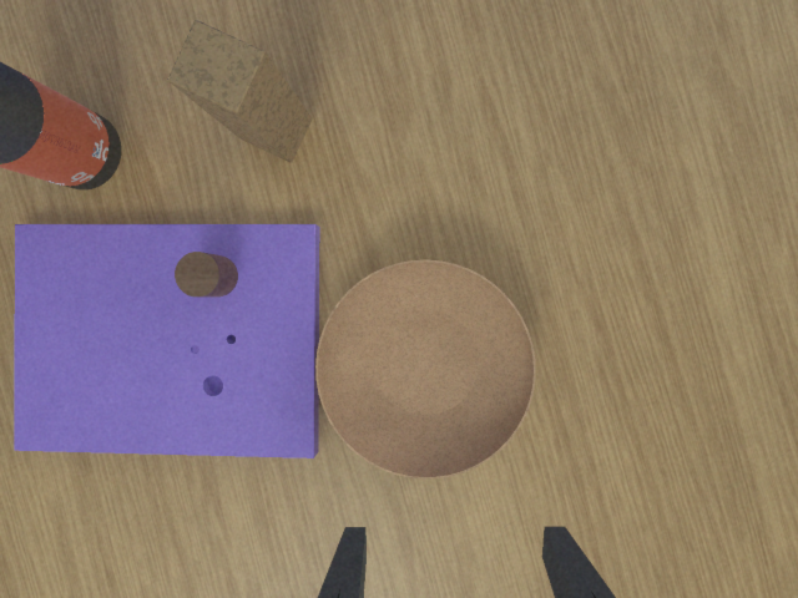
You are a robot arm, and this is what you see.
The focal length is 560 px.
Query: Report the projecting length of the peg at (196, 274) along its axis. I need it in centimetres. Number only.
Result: 3.2
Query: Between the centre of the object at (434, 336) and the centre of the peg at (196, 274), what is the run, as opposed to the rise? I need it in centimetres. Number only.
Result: 14.4
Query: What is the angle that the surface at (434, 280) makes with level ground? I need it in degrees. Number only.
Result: 43
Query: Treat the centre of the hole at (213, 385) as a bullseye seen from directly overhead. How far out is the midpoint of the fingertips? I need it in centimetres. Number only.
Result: 14.7
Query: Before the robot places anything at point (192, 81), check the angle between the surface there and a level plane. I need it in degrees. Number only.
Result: 1
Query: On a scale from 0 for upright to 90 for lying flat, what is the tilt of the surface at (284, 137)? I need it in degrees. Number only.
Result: 0
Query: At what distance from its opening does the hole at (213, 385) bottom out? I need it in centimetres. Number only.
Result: 0.9
